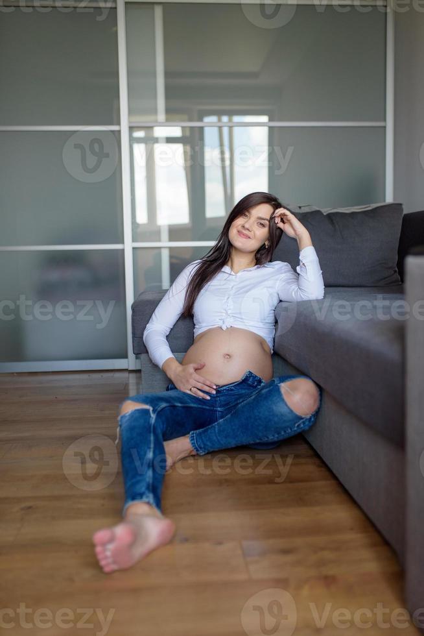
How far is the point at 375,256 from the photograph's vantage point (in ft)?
7.96

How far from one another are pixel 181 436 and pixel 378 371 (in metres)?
0.74

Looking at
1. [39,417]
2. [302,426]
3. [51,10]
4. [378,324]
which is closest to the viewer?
[378,324]

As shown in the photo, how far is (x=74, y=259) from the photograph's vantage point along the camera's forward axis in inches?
128

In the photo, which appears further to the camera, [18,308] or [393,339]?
[18,308]

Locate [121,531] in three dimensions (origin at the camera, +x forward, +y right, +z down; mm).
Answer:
(1042, -177, 418)

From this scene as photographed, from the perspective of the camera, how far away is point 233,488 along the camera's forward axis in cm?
148

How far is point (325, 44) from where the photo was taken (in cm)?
322

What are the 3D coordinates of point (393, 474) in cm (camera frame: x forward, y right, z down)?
(108, 37, 31)

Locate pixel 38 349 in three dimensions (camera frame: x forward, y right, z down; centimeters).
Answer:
(328, -107, 19)

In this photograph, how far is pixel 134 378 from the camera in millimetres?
3047

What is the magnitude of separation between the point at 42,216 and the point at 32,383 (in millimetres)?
1007

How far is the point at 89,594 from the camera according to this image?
1019 millimetres

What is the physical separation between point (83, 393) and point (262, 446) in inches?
49.2

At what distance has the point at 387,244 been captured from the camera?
8.00ft

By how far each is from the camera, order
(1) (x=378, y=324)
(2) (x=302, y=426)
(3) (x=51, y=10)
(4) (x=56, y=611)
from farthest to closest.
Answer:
1. (3) (x=51, y=10)
2. (2) (x=302, y=426)
3. (1) (x=378, y=324)
4. (4) (x=56, y=611)

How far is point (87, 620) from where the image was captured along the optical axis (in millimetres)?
948

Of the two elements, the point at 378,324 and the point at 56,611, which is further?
the point at 378,324

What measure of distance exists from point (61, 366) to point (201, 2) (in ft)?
7.63

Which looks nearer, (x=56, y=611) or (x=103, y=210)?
(x=56, y=611)

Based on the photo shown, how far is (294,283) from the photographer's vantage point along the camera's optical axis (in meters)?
1.89

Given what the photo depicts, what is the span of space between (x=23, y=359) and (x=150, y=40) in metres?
2.07

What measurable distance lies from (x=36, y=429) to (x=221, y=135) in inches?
81.0
